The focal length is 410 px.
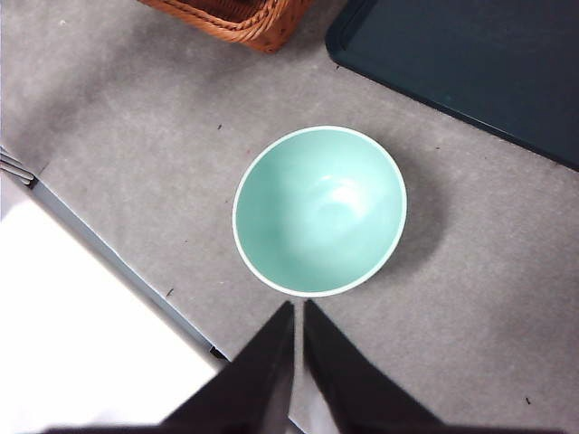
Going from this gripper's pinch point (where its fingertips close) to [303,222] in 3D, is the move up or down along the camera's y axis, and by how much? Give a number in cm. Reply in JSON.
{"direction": "up", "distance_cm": 2.4}

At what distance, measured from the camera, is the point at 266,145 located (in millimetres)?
367

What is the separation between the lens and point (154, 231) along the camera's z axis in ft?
1.232

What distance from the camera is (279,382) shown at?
8.8 cm

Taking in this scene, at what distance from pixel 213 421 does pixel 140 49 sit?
473 mm

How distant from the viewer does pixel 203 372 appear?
1.054 feet

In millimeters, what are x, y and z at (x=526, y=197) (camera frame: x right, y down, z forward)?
(159, -13, 285)

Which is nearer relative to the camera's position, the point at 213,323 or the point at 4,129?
the point at 213,323

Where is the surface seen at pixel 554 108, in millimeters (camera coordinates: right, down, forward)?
(184, -77, 292)

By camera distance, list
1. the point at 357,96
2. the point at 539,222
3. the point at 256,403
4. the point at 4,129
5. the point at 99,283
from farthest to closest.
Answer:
1. the point at 4,129
2. the point at 99,283
3. the point at 357,96
4. the point at 539,222
5. the point at 256,403

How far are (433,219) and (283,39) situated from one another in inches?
8.57

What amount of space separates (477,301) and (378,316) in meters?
0.067

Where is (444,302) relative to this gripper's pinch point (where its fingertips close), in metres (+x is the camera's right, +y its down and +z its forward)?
(0.101, 0.030, 0.159)

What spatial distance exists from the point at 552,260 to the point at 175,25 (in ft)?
1.384

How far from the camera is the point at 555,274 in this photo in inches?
10.46

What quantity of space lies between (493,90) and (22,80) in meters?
0.533

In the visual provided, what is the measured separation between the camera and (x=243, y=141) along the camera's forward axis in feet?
1.231

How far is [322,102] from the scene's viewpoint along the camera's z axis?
1.184ft

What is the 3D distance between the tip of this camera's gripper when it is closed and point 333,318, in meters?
0.189

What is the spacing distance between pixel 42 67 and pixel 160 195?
27.2 cm

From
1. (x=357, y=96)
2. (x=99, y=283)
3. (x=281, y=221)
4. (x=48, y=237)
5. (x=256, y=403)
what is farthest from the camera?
(x=48, y=237)

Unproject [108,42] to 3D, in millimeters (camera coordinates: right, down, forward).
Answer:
(-219, -201, 476)

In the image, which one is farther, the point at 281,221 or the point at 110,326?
the point at 110,326

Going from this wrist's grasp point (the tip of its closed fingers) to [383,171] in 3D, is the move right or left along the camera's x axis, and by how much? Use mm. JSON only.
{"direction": "right", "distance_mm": 61}

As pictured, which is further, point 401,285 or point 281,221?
point 281,221

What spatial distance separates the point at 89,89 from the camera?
462 mm

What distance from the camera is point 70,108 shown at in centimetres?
46.3
